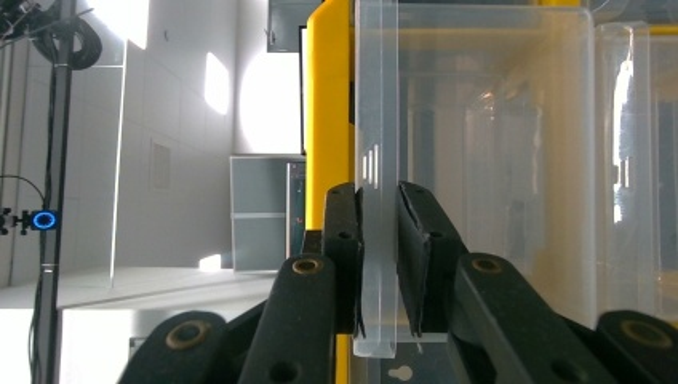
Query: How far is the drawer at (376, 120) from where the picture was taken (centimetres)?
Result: 9.6 cm
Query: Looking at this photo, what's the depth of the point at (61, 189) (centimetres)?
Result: 126.2 cm
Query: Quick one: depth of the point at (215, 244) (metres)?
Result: 3.455 m
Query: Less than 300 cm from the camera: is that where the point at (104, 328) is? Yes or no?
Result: Yes
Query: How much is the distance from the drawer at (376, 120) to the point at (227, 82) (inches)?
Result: 162.6 in
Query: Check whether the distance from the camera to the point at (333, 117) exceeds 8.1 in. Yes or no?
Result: No
